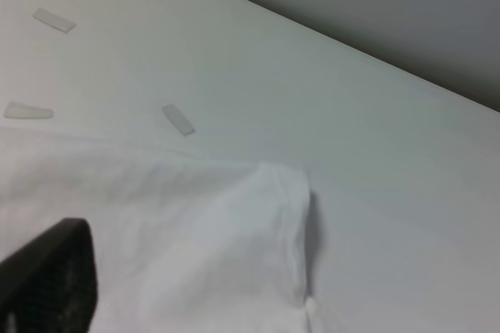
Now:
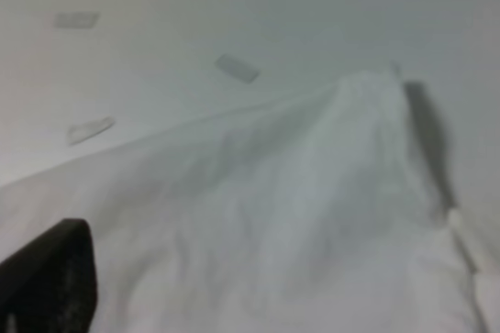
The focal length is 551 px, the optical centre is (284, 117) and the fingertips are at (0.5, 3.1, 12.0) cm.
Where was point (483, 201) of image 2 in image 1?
[336, 301]
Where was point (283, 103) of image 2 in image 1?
[206, 162]
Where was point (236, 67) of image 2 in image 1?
[177, 118]
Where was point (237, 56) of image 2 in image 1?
[181, 111]
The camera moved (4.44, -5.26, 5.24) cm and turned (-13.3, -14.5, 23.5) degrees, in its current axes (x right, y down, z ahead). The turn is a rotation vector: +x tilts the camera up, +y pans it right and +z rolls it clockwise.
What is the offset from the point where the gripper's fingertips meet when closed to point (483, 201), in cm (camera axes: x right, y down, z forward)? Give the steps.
In image 1: (336, 301)
Lens distortion: small
Without the rotation = (336, 301) rotated by (13.3, 14.5, -23.5) degrees = (521, 112)
Shift in y = 112 - 201 = -89 px
Pixels from centre = 112 - 117 = -5 px
Depth = (focal length × move down - pixels from centre × move ahead) / shift = (551 × (-5.26) - (-5) × 5.24) / (-89) = (-2898.26 - (-26.2)) / (-89) = -2872.06 / (-89) = 32.3 cm
Right of the camera = (x - centre x) × depth / focal length = (483 - 284) × 32.3 / 551 = 11.7 cm
Down from the camera = (y - centre y) × depth / focal length = (201 - 117) × 32.3 / 551 = 4.9 cm
Offset = (right, down, depth) - fingertips = (11.7, 4.9, 32.3) - (0.5, 3.1, 12.0) = (11.2, 1.8, 20.3) cm
Would the fingertips close on that exact spot? no
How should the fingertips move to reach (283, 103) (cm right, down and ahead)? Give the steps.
In image 1: (206, 162)
Lens distortion: small
Without the rotation = (206, 162) rotated by (13.3, 14.5, -23.5) degrees = (341, 35)
Shift in y = 35 - 103 = -68 px
Pixels from centre = 35 - 117 = -82 px
Depth = (focal length × move down - pixels from centre × move ahead) / shift = (551 × (-5.26) - (-82) × 5.24) / (-68) = (-2898.26 - (-429.68)) / (-68) = -2468.58 / (-68) = 36.3 cm
Right of the camera = (x - centre x) × depth / focal length = (283 - 284) × 36.3 / 551 = -0.1 cm
Down from the camera = (y - centre y) × depth / focal length = (103 - 117) × 36.3 / 551 = -0.9 cm
Offset = (right, down, depth) - fingertips = (-0.1, -0.9, 36.3) - (0.5, 3.1, 12.0) = (-0.6, -4.0, 24.3) cm
Would the fingertips close on that exact spot? no
